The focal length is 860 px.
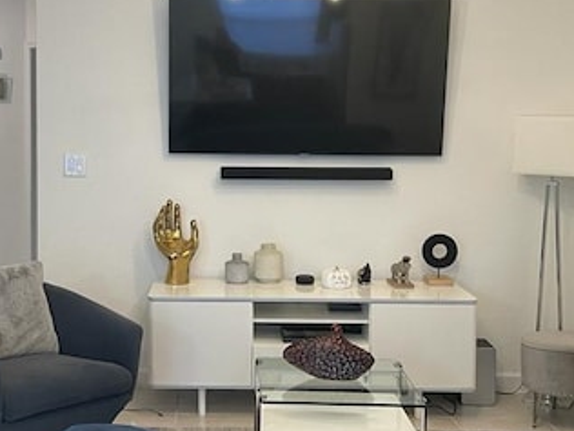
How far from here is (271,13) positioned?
14.7 ft

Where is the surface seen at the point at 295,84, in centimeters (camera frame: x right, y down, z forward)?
(4, -69, 455)

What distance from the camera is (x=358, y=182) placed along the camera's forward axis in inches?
186

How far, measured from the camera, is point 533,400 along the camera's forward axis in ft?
14.7

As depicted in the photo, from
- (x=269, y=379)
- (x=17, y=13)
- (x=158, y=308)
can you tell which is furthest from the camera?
(x=17, y=13)

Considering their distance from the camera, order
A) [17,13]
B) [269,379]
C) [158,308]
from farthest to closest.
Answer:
[17,13] → [158,308] → [269,379]

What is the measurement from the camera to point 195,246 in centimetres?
454

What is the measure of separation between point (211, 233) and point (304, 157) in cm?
65

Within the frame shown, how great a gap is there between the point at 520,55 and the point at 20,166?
449cm

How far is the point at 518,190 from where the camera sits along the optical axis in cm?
478

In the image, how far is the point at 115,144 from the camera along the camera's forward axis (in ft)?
15.1

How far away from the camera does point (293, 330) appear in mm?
4470

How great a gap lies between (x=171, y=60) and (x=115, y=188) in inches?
29.6

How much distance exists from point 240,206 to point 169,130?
22.2 inches

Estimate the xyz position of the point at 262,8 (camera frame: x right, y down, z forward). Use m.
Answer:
(-0.13, -1.08, 4.48)

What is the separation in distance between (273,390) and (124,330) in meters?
0.86

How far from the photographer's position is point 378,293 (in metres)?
4.43

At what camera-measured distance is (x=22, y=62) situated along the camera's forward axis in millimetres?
7289

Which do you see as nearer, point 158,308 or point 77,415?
point 77,415

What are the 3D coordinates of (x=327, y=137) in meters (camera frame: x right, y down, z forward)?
(0.21, -0.42, 4.61)

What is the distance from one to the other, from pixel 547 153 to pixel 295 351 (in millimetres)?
1802

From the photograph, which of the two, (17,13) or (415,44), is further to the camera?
(17,13)

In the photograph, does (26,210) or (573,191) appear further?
(26,210)
